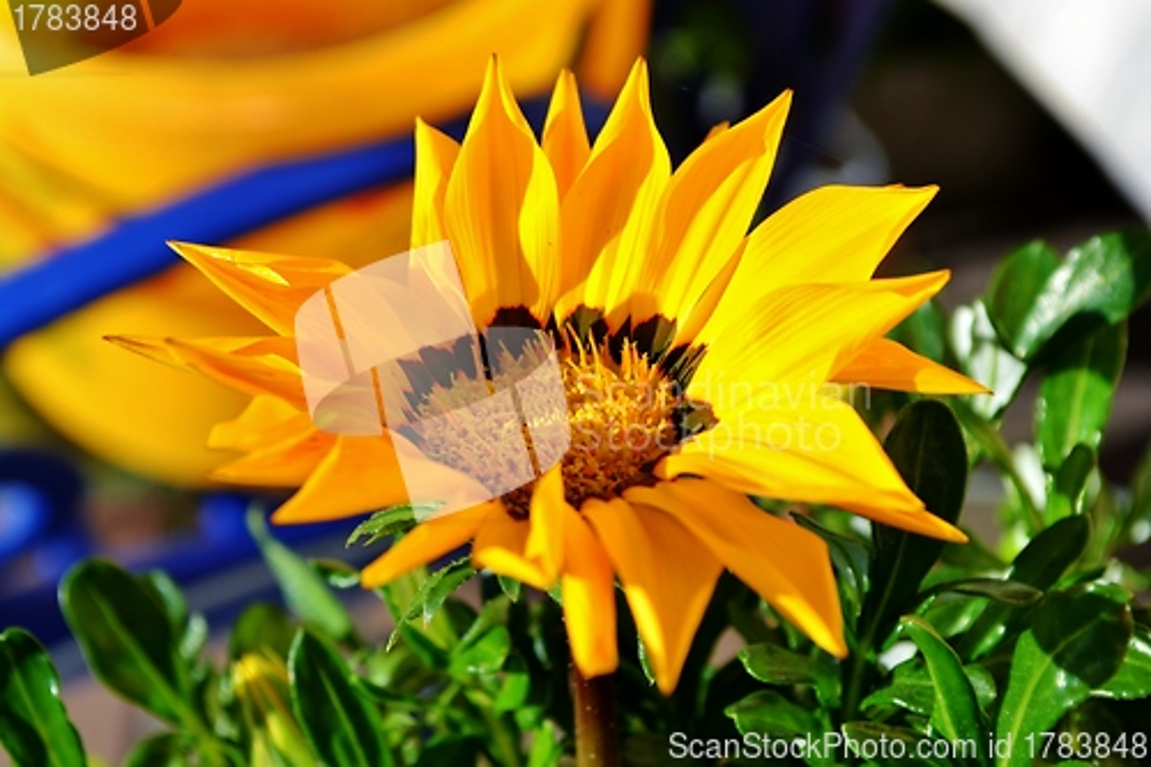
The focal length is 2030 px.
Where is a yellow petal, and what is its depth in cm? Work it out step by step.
Location: (806, 459)
Endpoints: (694, 438), (965, 537)
Apparent size = √((965 − 694)² + (537 − 438)²) = 289 px
True size ≈ 2.5 cm
Depth = focal length × true size ÷ apparent size = 2030 × 2.5 ÷ 289 = 17.6 cm
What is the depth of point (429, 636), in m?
0.23
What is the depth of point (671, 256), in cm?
19.7
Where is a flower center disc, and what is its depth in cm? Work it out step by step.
Location: (553, 422)
Endpoints: (408, 431), (700, 404)
Apparent size = √((700 − 408)² + (431 − 404)²) = 293 px
True size ≈ 2.7 cm
Depth = focal length × true size ÷ apparent size = 2030 × 2.7 ÷ 293 = 18.7 cm
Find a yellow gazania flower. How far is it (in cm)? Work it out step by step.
Location: (631, 367)
Endpoints: (120, 339), (977, 388)
Apparent size = √((977 − 120)² + (388 − 339)²) = 858 px
True size ≈ 7.8 cm
Depth = focal length × true size ÷ apparent size = 2030 × 7.8 ÷ 858 = 18.5 cm
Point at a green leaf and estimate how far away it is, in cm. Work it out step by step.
Location: (942, 496)
Endpoints: (866, 646), (942, 404)
Apparent size = √((942 − 866)² + (646 − 404)²) = 254 px
True size ≈ 2.7 cm
Depth = focal length × true size ÷ apparent size = 2030 × 2.7 ÷ 254 = 21.6 cm
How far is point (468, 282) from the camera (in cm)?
19.5
